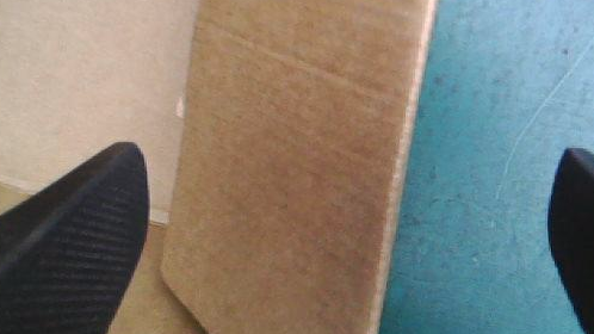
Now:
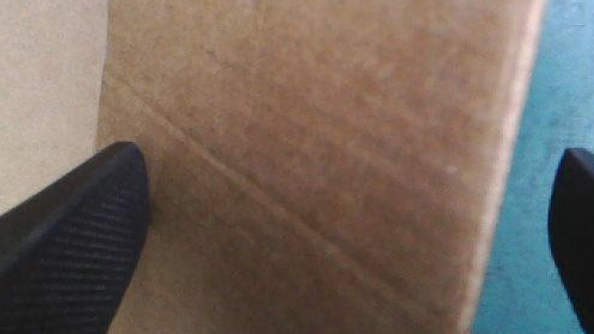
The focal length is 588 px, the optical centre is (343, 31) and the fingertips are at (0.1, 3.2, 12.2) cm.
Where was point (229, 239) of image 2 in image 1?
[281, 99]
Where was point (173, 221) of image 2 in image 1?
[243, 102]
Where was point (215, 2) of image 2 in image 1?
out of view
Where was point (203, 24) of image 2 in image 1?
out of view
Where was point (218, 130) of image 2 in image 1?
[276, 33]
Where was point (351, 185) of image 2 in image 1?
[354, 39]
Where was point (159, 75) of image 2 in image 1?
[237, 10]
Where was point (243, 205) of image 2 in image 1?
[291, 74]
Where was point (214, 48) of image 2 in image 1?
out of view
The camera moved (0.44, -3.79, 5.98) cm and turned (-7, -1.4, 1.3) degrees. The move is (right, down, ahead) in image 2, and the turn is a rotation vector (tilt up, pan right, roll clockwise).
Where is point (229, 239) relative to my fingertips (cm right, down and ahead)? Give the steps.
Same point in image 1: (281, 99)
Lens distortion: small
Without the rotation = (281, 99) rotated by (7, 1.4, -1.3) degrees = (297, 28)
Disparity in y = 28 - 239 = -211 px
Pixels from centre = 28 - 31 = -3 px
Depth = (focal length · move down - pixels from centre · move ahead) / disparity = (588 · (-3.79) - (-3) · 5.98) / (-211) = (-2228.52 - (-17.94)) / (-211) = -2210.58 / (-211) = 10.5 cm
Right of the camera = (x - centre x) · depth / focal length = (229 - 343) · 10.5 / 588 = -2.0 cm
Down from the camera = (y - centre y) · depth / focal length = (239 - 31) · 10.5 / 588 = 3.7 cm
Offset = (right, down, depth) - fingertips = (-2.0, 3.7, 10.5) - (0.1, 3.2, 12.2) = (-2.1, 0.5, -1.7) cm
Between the fingers? maybe
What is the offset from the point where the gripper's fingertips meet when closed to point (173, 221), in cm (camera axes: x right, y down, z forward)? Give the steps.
Same point in image 1: (243, 102)
Lens distortion: small
Without the rotation = (243, 102) rotated by (7, 1.4, -1.3) degrees = (259, 32)
Disparity in y = 32 - 221 = -189 px
Pixels from centre = 32 - 31 = 1 px
Depth = (focal length · move down - pixels from centre · move ahead) / disparity = (588 · (-3.79) - 1 · 5.98) / (-189) = (-2228.52 - 5.98) / (-189) = -2234.5 / (-189) = 11.8 cm
Right of the camera = (x - centre x) · depth / focal length = (173 - 343) · 11.8 / 588 = -3.4 cm
Down from the camera = (y - centre y) · depth / focal length = (221 - 31) · 11.8 / 588 = 3.8 cm
Offset = (right, down, depth) - fingertips = (-3.4, 3.8, 11.8) - (0.1, 3.2, 12.2) = (-3.5, 0.6, -0.4) cm
Between the fingers? maybe
